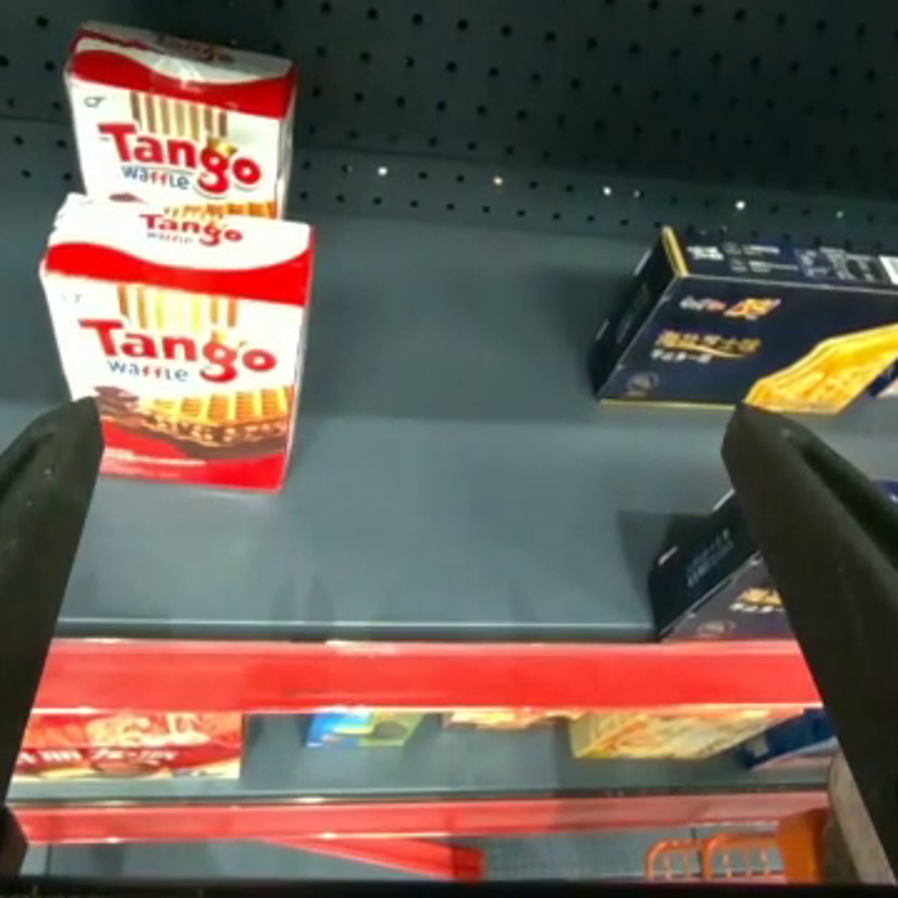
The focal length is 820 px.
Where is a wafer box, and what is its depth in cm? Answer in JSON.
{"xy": [178, 290], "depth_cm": 31.3}
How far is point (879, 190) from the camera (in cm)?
57.6
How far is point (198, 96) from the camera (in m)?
0.386
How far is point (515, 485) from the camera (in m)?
0.464
